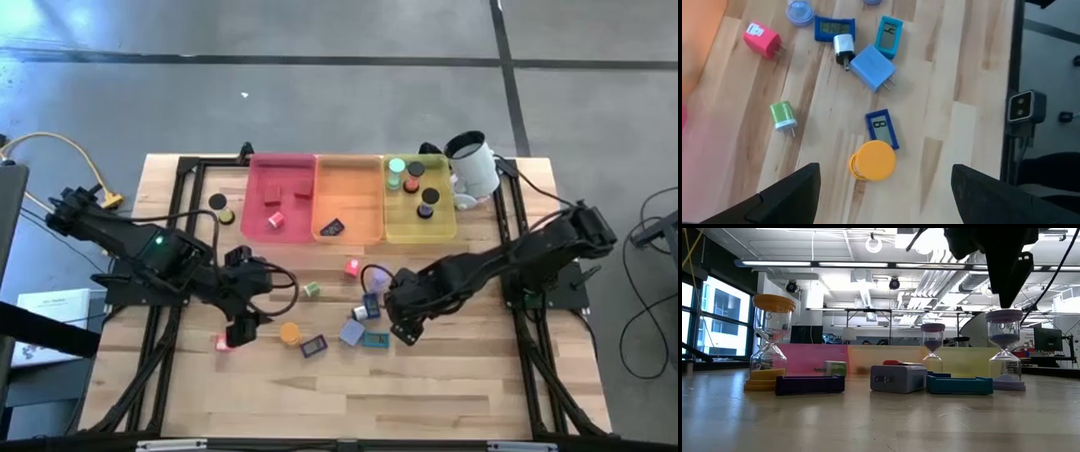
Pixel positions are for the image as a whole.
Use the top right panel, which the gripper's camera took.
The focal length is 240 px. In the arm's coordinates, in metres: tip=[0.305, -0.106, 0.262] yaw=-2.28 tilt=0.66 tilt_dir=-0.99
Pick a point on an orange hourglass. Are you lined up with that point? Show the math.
Orange hourglass: at (873, 159)
Spot straight below the gripper: (835, 197)
Gap right in the image ~ 0.031 m
Gap up in the image ~ 0.036 m
Image right, in the arm's axes = (cos(yaw), sin(yaw)) = (cos(-2.28), sin(-2.28)) = (-0.651, -0.759)
Image up, in the arm's axes = (-sin(yaw), cos(yaw)) = (0.759, -0.651)
Move = gap right * image right + gap up * image up = 0.031 * (-0.651, -0.759) + 0.036 * (0.759, -0.651) = (0.007, -0.047) m
Target = tip + move = (0.305, -0.106) + (0.007, -0.047) = (0.312, -0.153) m
Length of the move = sqrt(0.007**2 + (-0.047)**2) = 0.048 m
Lined up (within 0.02 m)? 0.048 >= 0.02, so no
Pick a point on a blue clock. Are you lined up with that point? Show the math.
Blue clock: at (881, 129)
Spot straight below the gripper: (835, 197)
Gap right in the image ~ 0.064 m
Gap up in the image ~ 0.098 m
Image right, in the arm's axes = (cos(yaw), sin(yaw)) = (cos(-2.28), sin(-2.28)) = (-0.651, -0.759)
Image up, in the arm's axes = (-sin(yaw), cos(yaw)) = (0.759, -0.651)
Move = gap right * image right + gap up * image up = 0.064 * (-0.651, -0.759) + 0.098 * (0.759, -0.651) = (0.033, -0.112) m
Target = tip + move = (0.305, -0.106) + (0.033, -0.112) = (0.338, -0.218) m
Length of the move = sqrt(0.033**2 + (-0.112)**2) = 0.117 m
Lined up (within 0.02 m)? 0.117 >= 0.02, so no
